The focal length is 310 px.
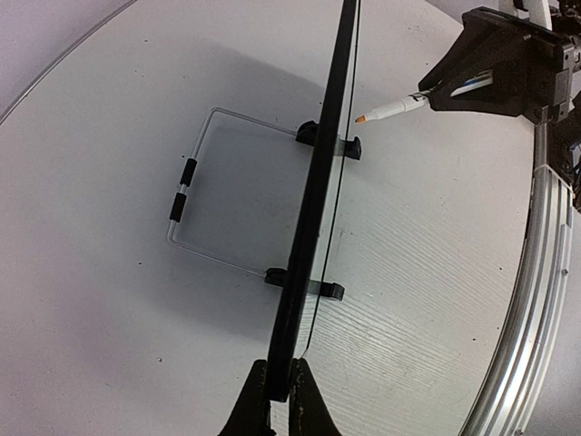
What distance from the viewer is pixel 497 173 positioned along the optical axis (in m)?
0.376

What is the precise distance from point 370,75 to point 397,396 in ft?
1.309

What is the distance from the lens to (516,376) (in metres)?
0.273

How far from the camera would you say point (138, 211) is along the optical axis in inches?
11.34

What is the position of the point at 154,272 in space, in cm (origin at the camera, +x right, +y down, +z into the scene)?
(-12.1, 5.7, 27.2)

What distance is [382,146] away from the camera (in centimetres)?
35.3

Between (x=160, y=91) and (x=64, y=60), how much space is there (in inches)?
7.29

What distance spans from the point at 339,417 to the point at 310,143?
288 millimetres

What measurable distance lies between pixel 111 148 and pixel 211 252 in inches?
6.54

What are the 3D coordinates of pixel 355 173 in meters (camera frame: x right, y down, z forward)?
(0.081, -0.044, 0.335)

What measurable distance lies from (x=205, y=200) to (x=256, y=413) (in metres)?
0.256

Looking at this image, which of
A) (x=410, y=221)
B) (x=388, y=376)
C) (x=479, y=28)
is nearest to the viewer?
(x=479, y=28)

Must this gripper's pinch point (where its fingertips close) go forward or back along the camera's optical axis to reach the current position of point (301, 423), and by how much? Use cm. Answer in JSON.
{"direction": "back", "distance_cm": 3.4}

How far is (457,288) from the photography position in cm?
30.9

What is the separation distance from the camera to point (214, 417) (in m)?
0.237

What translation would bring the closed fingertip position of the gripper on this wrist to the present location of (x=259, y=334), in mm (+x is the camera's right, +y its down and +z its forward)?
(-22, 60, 175)

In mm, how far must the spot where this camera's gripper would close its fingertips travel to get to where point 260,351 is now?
187

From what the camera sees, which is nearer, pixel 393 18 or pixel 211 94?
pixel 211 94

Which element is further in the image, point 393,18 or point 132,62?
point 393,18

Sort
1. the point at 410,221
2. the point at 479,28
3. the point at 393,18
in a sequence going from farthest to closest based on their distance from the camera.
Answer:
the point at 393,18
the point at 410,221
the point at 479,28

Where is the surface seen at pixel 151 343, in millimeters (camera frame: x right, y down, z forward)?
(-121, 121, 251)

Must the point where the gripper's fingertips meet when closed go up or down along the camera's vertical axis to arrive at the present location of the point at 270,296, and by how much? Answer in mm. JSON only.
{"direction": "down", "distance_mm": 27}

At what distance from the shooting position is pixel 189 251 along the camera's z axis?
283mm

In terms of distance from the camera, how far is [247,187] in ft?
1.023

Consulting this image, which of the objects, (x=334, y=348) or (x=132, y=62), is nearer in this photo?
(x=334, y=348)

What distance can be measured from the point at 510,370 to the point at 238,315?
13.34 inches

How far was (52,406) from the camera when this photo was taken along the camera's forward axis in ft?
0.686
